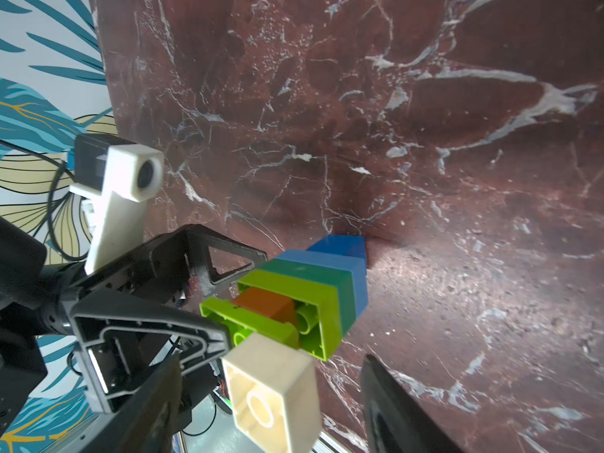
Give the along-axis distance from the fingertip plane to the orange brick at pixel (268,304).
around 4.2 centimeters
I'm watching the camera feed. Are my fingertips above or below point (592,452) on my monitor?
above
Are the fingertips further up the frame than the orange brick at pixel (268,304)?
no
